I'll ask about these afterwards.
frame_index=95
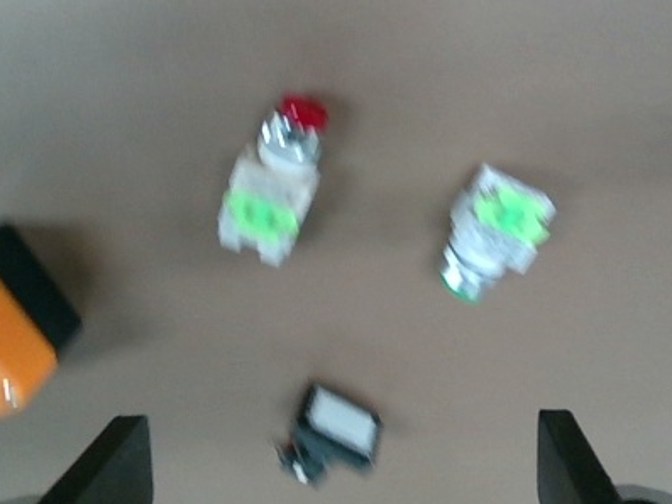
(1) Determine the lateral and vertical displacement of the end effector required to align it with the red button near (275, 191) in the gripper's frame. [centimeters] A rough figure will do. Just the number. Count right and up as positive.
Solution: (-4, 4)
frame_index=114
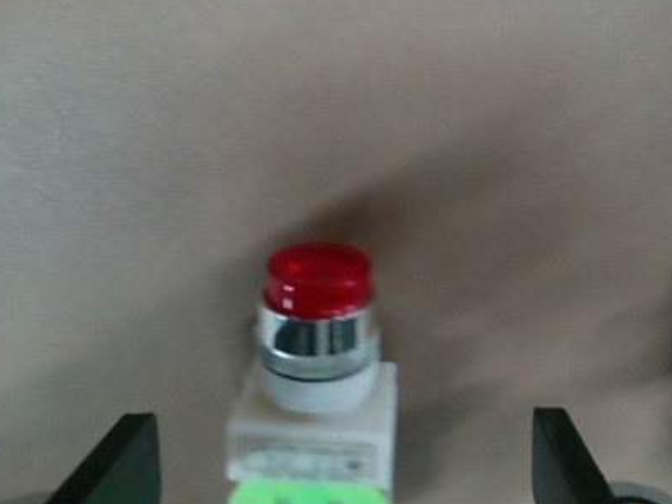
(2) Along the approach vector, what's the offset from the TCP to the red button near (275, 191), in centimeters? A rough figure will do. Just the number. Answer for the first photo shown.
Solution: 15
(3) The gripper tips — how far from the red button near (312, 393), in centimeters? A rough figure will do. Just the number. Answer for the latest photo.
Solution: 3
